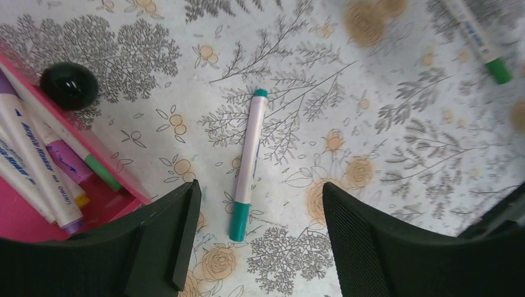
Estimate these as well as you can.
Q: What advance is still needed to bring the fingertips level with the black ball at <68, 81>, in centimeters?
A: 5.5cm
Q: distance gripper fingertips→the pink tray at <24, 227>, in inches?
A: 6.3in
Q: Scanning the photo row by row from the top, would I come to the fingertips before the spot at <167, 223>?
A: Yes
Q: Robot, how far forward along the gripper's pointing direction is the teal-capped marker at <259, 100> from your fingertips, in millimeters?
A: 87mm
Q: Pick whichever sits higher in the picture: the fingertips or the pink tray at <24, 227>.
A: The fingertips
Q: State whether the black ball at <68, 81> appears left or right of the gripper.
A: Left
